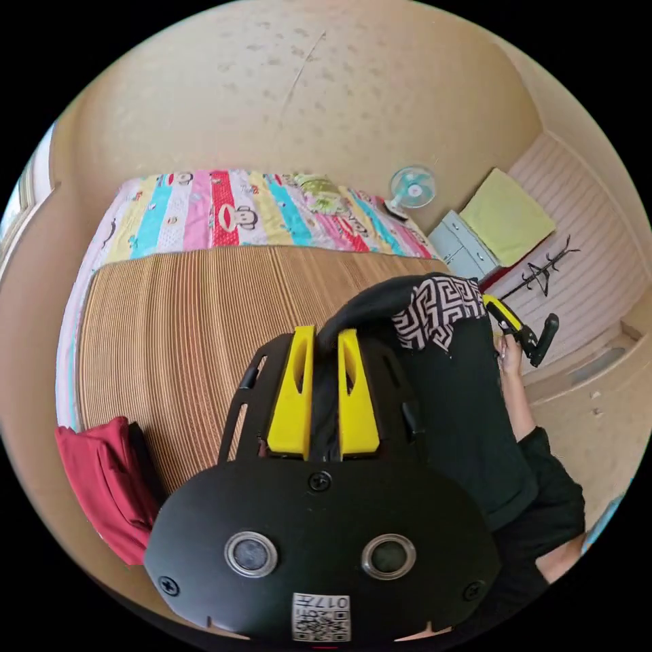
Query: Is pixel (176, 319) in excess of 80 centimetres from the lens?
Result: No
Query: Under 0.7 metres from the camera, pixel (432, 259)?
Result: No
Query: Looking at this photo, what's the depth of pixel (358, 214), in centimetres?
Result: About 105.7 centimetres
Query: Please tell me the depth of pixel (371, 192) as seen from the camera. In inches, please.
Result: About 52.0 inches
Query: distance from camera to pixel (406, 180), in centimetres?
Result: About 104.0 centimetres
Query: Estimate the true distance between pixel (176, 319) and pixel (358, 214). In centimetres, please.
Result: About 112.0 centimetres
